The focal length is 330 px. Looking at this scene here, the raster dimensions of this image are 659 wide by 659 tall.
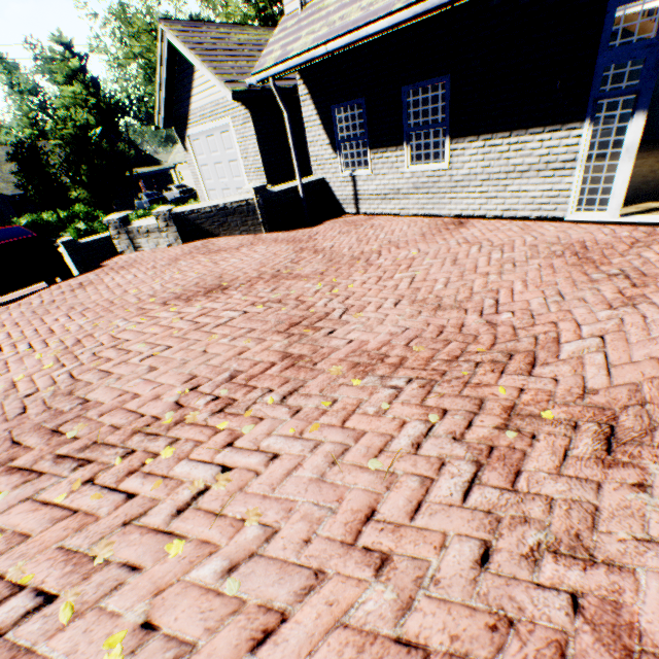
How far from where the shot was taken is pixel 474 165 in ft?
21.5

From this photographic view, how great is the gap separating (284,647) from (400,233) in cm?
671

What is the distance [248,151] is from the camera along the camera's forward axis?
10969 millimetres

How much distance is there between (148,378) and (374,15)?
657 cm

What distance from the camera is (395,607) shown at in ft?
4.97

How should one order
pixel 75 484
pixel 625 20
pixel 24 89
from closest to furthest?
1. pixel 75 484
2. pixel 625 20
3. pixel 24 89

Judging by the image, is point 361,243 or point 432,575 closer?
point 432,575

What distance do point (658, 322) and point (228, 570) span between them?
413 centimetres

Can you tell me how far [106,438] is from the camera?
8.81 ft

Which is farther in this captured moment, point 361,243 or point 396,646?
point 361,243

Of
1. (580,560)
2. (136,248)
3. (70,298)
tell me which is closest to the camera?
(580,560)

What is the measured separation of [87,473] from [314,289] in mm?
3323

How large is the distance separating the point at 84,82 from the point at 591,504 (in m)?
83.7

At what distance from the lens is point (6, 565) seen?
1.89 metres

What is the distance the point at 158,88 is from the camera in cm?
1173

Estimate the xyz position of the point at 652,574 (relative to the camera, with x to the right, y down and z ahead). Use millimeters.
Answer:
(1481, 1122, 1512)

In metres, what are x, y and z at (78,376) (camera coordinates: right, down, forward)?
(-2.68, 0.50, 3.52)

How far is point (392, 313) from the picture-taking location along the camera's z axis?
3.96m

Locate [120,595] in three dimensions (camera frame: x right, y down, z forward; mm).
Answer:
(-1069, 1365, 1689)

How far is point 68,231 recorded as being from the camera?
1400 cm

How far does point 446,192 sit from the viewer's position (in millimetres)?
7180

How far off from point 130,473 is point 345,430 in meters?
1.57
